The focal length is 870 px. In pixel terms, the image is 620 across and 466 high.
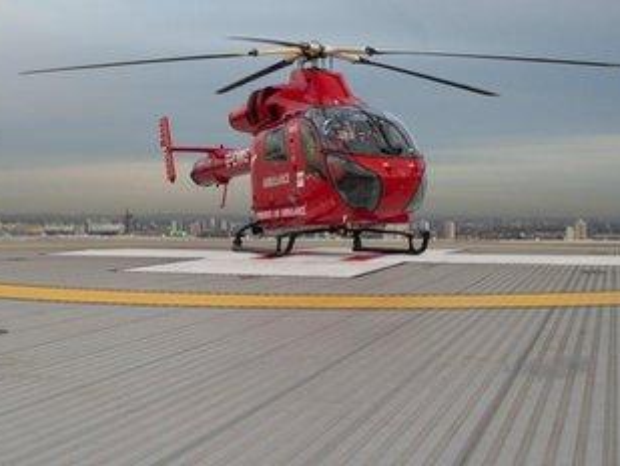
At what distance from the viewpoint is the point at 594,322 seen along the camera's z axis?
21.8 ft

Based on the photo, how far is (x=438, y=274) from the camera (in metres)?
11.6

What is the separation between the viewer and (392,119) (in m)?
14.6

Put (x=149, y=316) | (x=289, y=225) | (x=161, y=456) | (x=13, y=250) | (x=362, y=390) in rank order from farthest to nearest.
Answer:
(x=13, y=250), (x=289, y=225), (x=149, y=316), (x=362, y=390), (x=161, y=456)

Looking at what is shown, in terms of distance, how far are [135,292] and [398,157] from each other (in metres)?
6.52

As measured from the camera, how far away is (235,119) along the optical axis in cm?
1655

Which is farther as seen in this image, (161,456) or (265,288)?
(265,288)

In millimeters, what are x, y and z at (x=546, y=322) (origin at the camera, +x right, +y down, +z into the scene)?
(1765, 667, 6639)

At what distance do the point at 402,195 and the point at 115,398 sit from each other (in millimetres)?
10706

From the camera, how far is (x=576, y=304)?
789 centimetres

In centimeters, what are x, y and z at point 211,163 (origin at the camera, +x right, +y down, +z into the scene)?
(-220, -155, 1939)

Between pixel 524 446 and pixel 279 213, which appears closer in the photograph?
pixel 524 446

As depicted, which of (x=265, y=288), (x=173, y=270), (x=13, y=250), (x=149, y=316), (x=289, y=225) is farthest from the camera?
(x=13, y=250)

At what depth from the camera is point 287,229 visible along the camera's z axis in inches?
598

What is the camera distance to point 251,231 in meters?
16.7

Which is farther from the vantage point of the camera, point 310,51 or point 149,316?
point 310,51

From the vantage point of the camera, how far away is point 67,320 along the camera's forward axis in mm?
6512

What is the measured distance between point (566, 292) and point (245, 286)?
11.0 ft

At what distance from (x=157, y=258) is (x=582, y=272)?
700 centimetres

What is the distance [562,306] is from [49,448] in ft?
18.4

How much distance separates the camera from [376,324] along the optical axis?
255 inches

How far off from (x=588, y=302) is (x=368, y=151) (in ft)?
20.4

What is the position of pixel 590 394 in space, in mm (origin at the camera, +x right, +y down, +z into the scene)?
(1293, 746, 4111)
